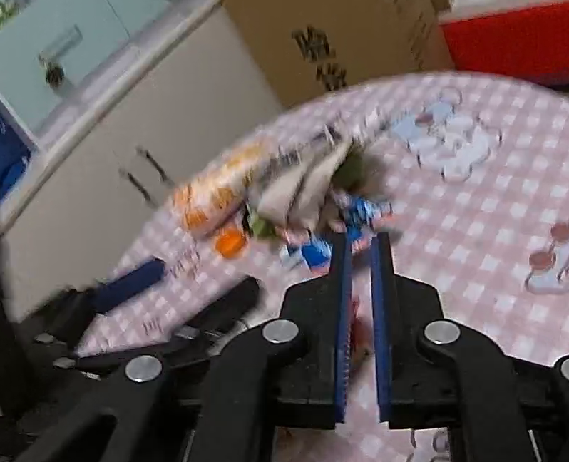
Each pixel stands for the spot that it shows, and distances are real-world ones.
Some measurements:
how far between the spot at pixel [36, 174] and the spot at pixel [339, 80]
Approx. 81.8 cm
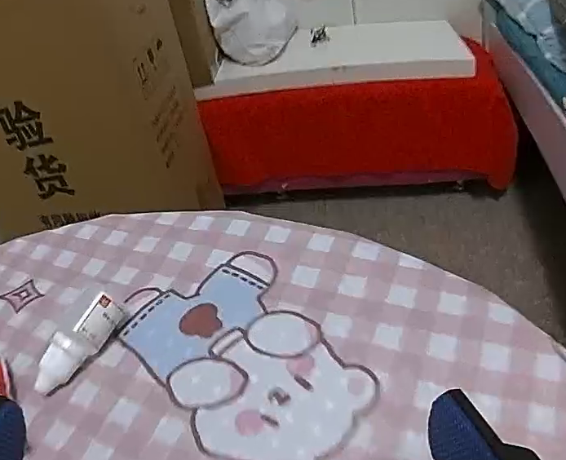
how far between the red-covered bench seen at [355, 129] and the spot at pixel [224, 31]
Approx. 40.2 cm
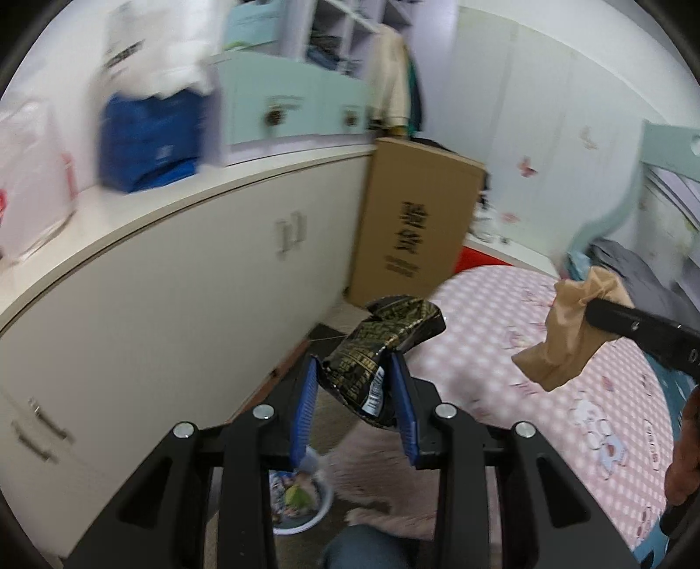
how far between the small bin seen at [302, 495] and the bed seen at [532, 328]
Approx. 70.5 cm
